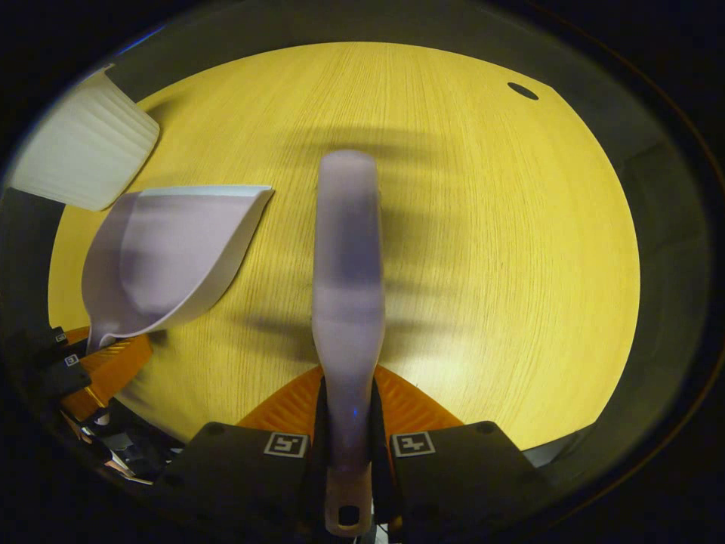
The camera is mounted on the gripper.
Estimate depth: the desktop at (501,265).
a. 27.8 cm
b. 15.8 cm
b.
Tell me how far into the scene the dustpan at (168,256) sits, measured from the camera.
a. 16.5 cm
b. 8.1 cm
a.
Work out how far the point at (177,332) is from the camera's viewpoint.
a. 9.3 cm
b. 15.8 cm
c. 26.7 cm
b.
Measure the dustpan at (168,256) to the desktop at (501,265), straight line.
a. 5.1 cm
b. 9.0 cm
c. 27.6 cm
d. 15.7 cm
c.
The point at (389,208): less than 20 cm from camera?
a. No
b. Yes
b.
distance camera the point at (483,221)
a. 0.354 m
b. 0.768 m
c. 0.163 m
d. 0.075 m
c.
